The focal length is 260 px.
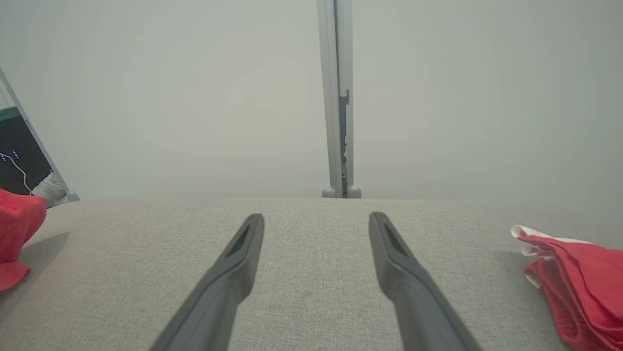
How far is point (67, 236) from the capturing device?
0.411 meters

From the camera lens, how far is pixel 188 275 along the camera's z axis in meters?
0.299

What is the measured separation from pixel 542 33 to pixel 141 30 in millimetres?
903

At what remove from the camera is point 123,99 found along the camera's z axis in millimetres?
760

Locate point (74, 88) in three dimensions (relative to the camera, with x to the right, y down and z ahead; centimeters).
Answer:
(-69.7, -25.8, 76.9)

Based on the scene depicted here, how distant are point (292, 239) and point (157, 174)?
0.708 m

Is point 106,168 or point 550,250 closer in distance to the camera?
point 550,250

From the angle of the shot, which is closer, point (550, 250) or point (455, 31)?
point (550, 250)

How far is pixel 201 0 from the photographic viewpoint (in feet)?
2.035

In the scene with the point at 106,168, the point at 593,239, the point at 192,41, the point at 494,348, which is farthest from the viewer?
the point at 106,168

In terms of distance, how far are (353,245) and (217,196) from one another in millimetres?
641

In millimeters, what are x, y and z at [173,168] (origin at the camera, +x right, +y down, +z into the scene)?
(-442, -21, 836)

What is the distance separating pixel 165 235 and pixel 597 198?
0.989m

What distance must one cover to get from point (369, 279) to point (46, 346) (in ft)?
1.078

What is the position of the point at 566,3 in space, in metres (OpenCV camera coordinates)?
(0.493, -0.334, 0.499)

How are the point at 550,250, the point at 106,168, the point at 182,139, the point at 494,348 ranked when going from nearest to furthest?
the point at 494,348 → the point at 550,250 → the point at 182,139 → the point at 106,168

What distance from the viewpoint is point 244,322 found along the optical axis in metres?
0.236

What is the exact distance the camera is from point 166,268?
0.313 metres

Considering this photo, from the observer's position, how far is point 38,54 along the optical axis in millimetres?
740

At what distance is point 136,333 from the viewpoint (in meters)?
0.234

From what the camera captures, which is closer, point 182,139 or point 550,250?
point 550,250

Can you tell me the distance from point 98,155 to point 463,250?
1.065 m

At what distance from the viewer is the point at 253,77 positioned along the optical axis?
0.674 m
